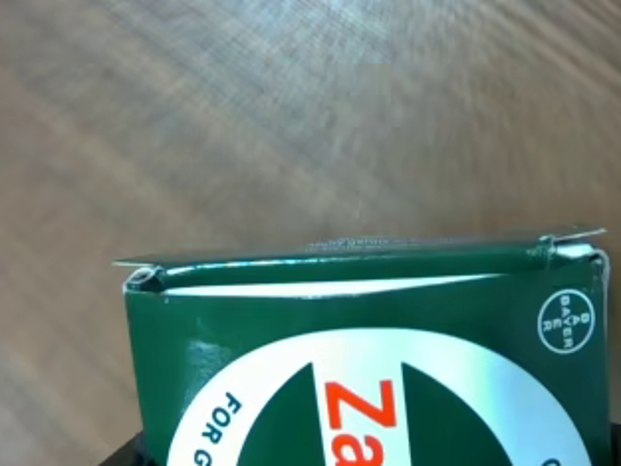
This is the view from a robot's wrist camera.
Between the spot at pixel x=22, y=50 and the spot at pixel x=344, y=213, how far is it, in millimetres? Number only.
73
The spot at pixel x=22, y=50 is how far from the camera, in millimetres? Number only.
136
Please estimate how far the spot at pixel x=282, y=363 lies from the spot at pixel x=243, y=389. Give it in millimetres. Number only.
6
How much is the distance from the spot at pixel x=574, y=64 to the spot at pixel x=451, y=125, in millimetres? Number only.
23
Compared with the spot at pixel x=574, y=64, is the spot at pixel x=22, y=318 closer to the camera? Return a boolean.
false
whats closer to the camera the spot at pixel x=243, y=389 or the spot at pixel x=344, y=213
spot at pixel x=243, y=389
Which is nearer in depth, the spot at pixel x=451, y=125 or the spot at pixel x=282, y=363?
spot at pixel x=282, y=363
